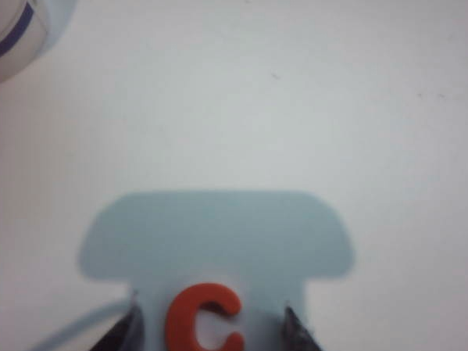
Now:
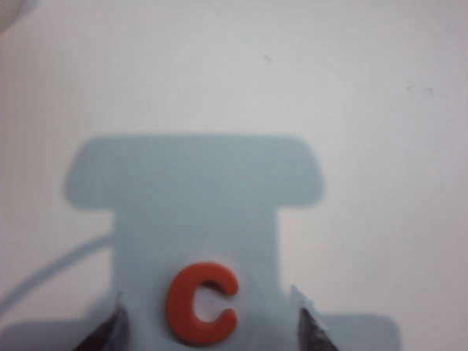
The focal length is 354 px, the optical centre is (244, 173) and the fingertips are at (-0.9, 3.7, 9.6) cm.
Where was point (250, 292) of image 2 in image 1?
[253, 308]
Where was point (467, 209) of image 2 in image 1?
out of view
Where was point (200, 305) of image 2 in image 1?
[202, 330]
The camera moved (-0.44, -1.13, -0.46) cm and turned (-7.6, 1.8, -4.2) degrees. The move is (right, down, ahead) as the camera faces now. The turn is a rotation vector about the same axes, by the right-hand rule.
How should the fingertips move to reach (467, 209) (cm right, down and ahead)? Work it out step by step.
In image 1: out of view, so can't triangulate
Estimated depth ≈ 12.6 cm
Right of the camera = (x - centre x) * depth / focal length = (467 - 244) * 12.6 / 354 = 7.9 cm
Down from the camera = (y - centre y) * depth / focal length = (209 - 173) * 12.6 / 354 = 1.3 cm
Offset = (right, down, depth) - fingertips = (7.9, 1.3, 12.6) - (-0.9, 3.7, 9.6) = (8.8, -2.4, 3.0) cm
Between the fingers? no
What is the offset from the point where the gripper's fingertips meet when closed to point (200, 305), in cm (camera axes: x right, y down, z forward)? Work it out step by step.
In image 1: (202, 330)
Lens distortion: small
With the camera's turn undone = (202, 330) rotated by (7.6, -1.8, 4.2) degrees = (184, 274)
Shift in y = 274 - 305 = -31 px
Pixels from centre = 274 - 173 = 101 px
Depth = (focal length * move down - pixels from centre * move ahead) / shift = (354 * (-1.13) - 101 * (-0.46)) / (-31) = (-400.02 - (-46.46)) / (-31) = -353.56 / (-31) = 11.4 cm
Right of the camera = (x - centre x) * depth / focal length = (200 - 244) * 11.4 / 354 = -1.4 cm
Down from the camera = (y - centre y) * depth / focal length = (305 - 173) * 11.4 / 354 = 4.3 cm
Offset = (right, down, depth) - fingertips = (-1.4, 4.3, 11.4) - (-0.9, 3.7, 9.6) = (-0.5, 0.6, 1.8) cm
Between the fingers? maybe
